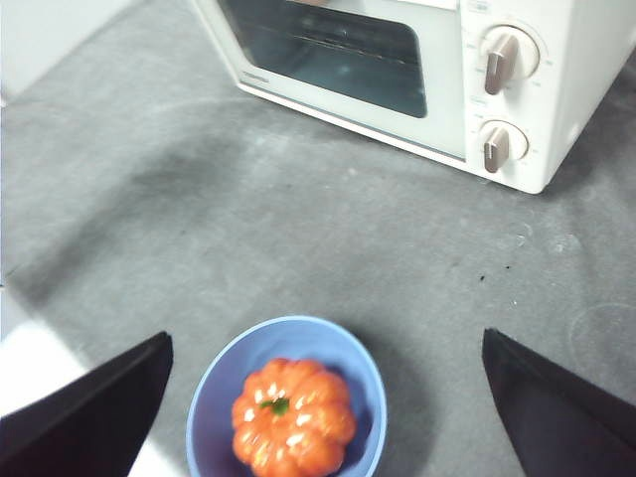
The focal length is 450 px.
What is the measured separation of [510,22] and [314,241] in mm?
241

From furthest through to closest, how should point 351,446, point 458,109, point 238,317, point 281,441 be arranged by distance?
1. point 238,317
2. point 458,109
3. point 351,446
4. point 281,441

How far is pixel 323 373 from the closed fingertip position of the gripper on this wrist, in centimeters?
19.0

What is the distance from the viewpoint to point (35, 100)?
706 millimetres

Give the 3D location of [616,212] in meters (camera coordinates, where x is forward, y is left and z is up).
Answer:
(0.357, -0.230, 0.020)

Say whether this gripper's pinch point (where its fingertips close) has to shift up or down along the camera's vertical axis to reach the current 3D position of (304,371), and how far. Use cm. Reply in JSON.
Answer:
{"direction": "down", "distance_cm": 6.1}

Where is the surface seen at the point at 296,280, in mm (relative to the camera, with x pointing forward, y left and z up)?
(405, 27, -40)

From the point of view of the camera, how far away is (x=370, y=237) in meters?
0.408

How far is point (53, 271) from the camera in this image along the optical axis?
1.620 ft

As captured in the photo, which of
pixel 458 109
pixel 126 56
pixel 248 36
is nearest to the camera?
pixel 458 109

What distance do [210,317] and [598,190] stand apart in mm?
350

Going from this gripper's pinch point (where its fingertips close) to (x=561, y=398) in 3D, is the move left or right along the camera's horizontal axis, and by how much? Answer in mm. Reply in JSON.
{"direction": "right", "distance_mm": 44}

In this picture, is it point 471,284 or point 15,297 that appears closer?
point 471,284

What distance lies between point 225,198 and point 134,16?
0.489 m

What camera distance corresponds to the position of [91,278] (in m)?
0.473

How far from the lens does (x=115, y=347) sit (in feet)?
1.374

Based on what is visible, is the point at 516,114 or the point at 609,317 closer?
the point at 516,114

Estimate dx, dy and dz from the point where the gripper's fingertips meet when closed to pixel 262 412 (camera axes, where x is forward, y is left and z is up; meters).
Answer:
(0.169, 0.042, -0.085)

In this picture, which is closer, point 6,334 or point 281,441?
point 281,441

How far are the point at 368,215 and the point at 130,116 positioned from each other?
38.8 centimetres

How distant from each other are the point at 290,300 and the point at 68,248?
28.5 centimetres

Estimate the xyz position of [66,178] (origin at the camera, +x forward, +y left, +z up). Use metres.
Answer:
(0.578, 0.333, 0.075)

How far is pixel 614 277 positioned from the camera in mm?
332

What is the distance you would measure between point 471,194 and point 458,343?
0.453ft

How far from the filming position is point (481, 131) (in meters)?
0.330

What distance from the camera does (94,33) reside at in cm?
77.5

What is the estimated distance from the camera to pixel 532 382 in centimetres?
9.5
